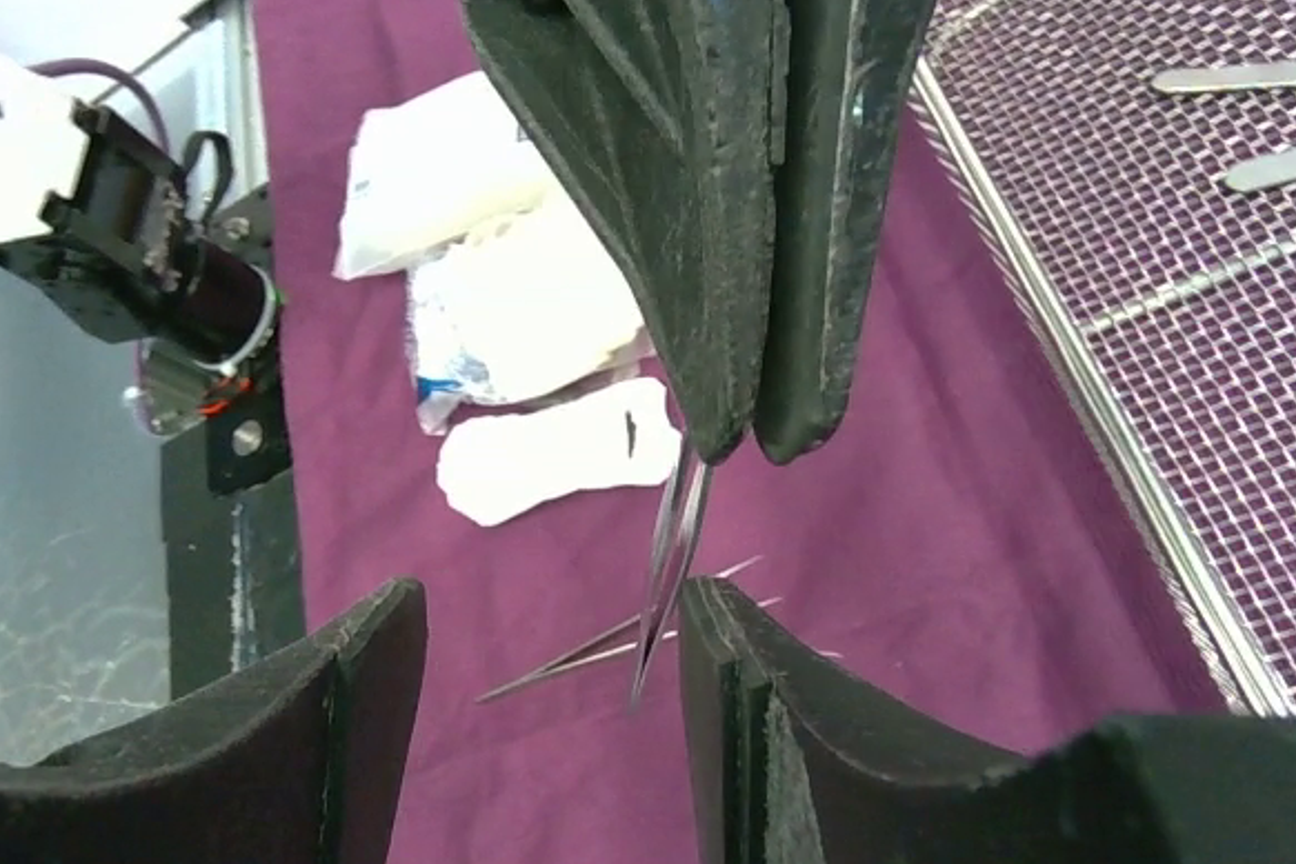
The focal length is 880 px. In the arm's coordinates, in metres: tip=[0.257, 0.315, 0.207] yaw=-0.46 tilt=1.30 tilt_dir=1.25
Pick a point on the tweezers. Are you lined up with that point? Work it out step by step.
Tweezers: pixel (1270, 172)
Where the gripper would land if lowered straight down: (802, 719)
Error right in the picture ≈ 0.174 m
Error up in the picture ≈ 0.161 m
Picture right, in the arm's axes = (cos(yaw), sin(yaw)) = (cos(-0.46), sin(-0.46)) = (0.896, -0.444)
Picture up, in the arm's axes = (-sin(yaw), cos(yaw)) = (0.444, 0.896)
Move = error right × picture right + error up × picture up = 0.174 × (0.896, -0.444) + 0.161 × (0.444, 0.896) = (0.227, 0.067) m
Goal = tip + move = (0.257, 0.315) + (0.227, 0.067) = (0.484, 0.382) m
Distance to move = √(0.227² + 0.067²) = 0.237 m
Lined up (within 0.02 m)? 0.237 ≥ 0.02, so no
